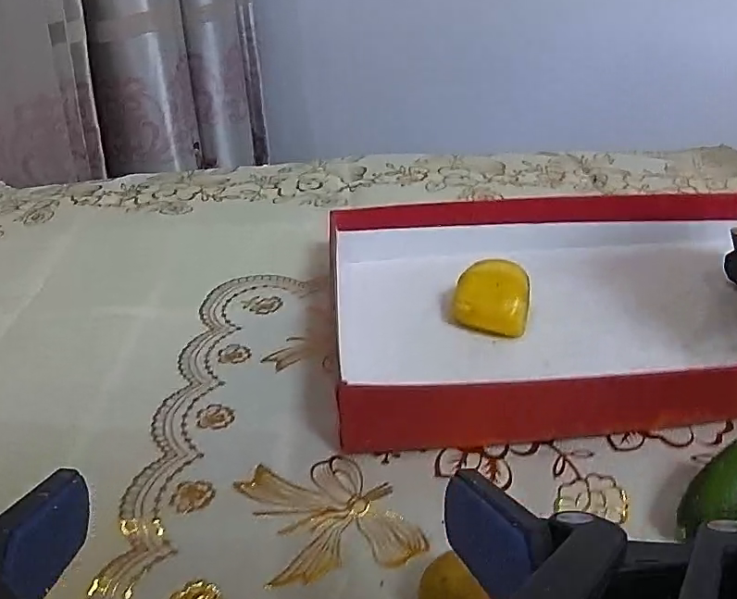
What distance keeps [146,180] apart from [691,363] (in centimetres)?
48.3

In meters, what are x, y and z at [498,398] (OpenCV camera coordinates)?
(0.051, 0.038, 0.265)

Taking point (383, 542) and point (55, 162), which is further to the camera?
point (55, 162)

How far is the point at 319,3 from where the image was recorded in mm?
1214

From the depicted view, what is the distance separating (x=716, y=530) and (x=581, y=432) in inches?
7.54

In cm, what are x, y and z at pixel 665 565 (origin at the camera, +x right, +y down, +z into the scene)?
(4.3, 3.7, 8.7)

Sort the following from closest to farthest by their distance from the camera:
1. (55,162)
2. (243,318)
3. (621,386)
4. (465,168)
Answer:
(621,386) < (243,318) < (465,168) < (55,162)

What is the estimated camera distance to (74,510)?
117mm

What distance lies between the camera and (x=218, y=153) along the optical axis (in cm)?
111.4

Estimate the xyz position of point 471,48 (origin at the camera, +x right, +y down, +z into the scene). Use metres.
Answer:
(0.193, -0.443, 1.170)

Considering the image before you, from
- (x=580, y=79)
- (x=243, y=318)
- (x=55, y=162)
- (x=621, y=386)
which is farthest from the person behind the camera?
(x=580, y=79)

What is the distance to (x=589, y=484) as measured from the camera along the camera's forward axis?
0.26m

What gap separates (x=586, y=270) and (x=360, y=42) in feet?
3.11

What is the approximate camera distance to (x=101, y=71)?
2.767 feet

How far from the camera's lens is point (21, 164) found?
2.508 feet

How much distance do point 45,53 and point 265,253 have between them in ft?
1.74

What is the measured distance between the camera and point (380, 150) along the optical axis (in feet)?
4.29

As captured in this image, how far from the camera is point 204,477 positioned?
26.6cm

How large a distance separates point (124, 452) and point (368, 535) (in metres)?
0.11

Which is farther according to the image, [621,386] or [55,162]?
[55,162]

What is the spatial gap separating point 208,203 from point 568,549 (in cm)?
48.4

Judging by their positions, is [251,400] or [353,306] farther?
[353,306]

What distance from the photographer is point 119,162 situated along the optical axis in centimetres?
89.9
